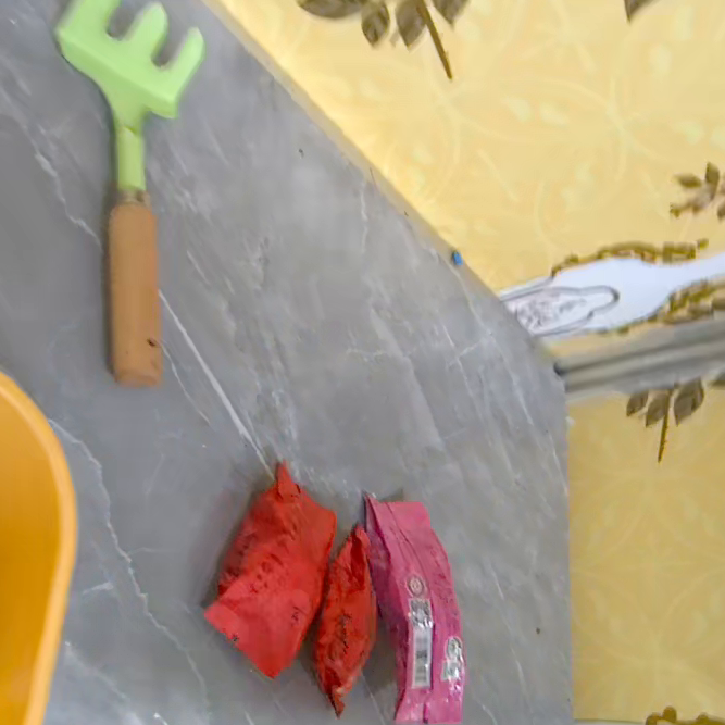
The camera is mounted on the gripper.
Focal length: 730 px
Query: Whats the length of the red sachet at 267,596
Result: Looks like 88 millimetres.
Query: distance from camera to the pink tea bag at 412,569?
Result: 464 millimetres.
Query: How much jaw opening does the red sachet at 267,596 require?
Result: 55 millimetres, roughly.
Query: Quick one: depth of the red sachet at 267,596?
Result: I'd estimate 370 millimetres.
